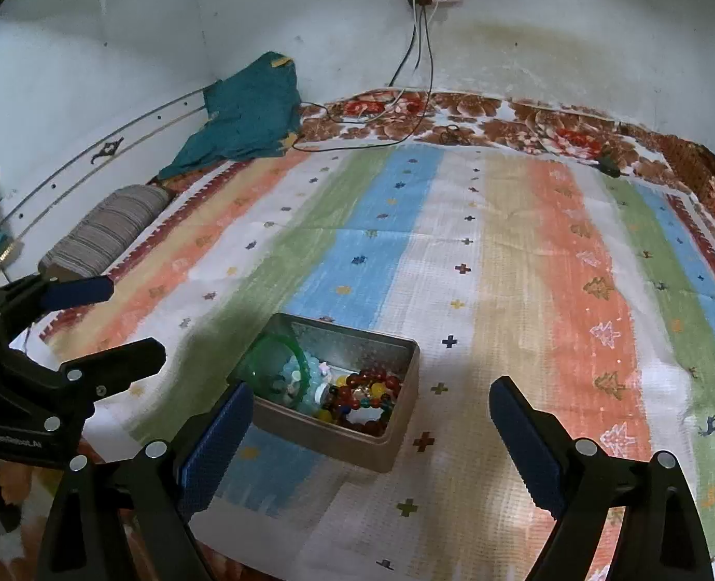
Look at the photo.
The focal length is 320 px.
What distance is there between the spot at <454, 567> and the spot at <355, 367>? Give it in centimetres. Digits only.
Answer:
20.3
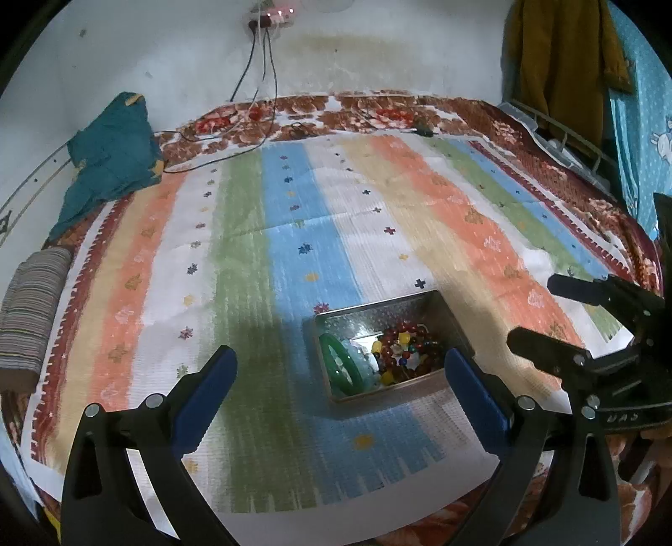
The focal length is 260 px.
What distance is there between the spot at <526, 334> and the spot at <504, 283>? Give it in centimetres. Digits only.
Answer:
29.2
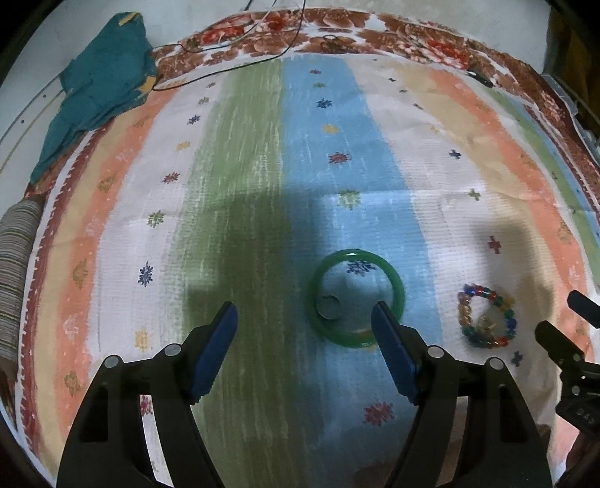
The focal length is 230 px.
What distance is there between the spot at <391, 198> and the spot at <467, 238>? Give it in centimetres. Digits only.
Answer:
8.2
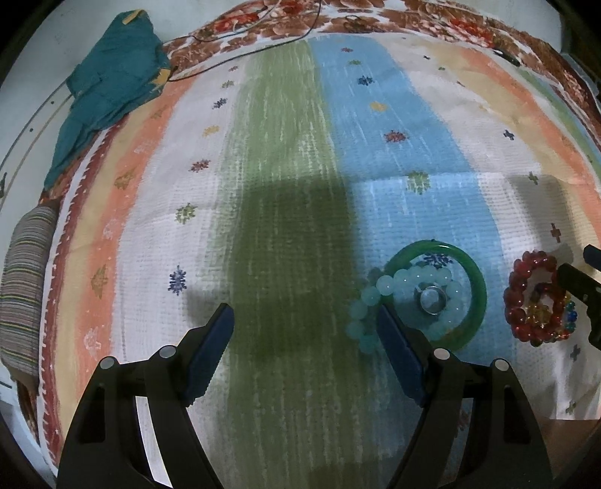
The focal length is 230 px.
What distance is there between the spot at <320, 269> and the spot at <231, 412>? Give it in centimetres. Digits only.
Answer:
11.0
